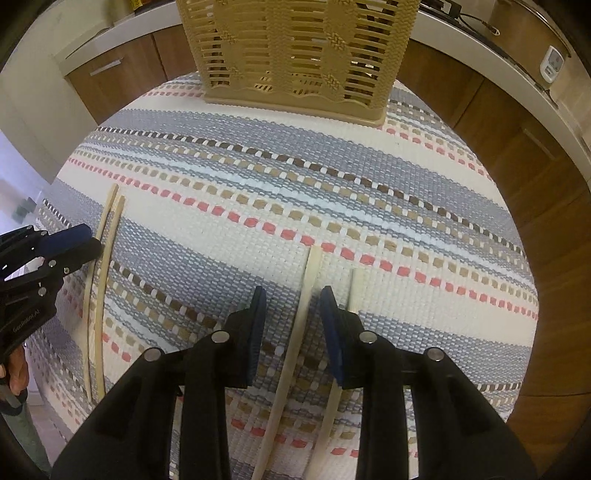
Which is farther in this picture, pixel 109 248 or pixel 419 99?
pixel 419 99

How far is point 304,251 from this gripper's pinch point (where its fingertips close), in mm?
32

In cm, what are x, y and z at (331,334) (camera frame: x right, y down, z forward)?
(1.6, 4.1, 9.2)

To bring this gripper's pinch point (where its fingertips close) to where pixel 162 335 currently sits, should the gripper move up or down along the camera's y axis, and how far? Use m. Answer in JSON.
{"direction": "down", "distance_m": 0.026}

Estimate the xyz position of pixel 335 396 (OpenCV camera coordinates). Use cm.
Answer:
(2.4, 9.1, 10.9)

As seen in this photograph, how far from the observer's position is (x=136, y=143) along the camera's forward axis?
18.3 centimetres

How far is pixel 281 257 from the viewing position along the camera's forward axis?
14.0 centimetres

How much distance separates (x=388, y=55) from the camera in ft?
0.367

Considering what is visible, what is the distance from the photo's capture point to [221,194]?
15.6 centimetres

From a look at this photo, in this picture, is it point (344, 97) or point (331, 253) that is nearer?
point (331, 253)

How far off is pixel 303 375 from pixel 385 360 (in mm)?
65

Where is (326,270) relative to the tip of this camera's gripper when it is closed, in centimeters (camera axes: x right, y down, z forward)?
(1.8, -1.8, 0.8)

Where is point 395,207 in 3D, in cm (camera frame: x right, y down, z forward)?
(7.2, -2.3, 15.1)

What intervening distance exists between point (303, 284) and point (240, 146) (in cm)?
12.0

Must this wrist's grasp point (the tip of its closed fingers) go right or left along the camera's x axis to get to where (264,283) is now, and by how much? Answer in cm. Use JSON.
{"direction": "left", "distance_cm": 1.9}

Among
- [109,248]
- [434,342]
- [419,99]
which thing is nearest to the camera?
[434,342]

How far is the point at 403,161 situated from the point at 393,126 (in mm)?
45

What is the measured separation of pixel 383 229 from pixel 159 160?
19.7cm

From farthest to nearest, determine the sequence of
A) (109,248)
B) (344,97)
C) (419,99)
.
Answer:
1. (419,99)
2. (344,97)
3. (109,248)

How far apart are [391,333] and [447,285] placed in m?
0.054

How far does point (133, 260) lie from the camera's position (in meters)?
0.139

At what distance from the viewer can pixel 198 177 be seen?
0.162m

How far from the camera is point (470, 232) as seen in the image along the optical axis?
144 millimetres

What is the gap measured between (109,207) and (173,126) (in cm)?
10.2

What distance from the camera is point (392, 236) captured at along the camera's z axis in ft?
0.474

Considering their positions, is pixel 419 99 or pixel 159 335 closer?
pixel 159 335

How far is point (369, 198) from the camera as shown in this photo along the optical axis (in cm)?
15.4
